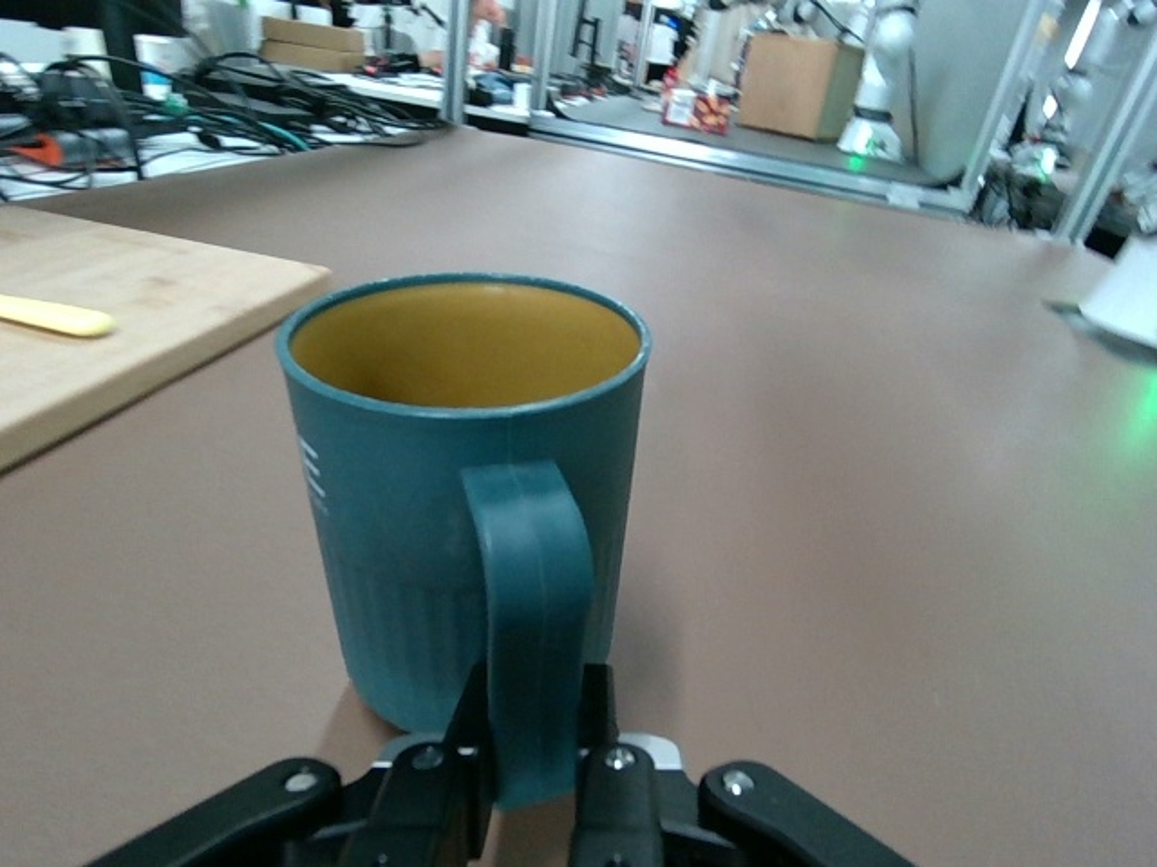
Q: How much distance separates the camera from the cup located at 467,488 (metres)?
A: 0.12 m.
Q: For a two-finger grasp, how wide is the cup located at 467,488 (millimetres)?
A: 68 mm.
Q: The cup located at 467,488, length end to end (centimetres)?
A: 11 cm.
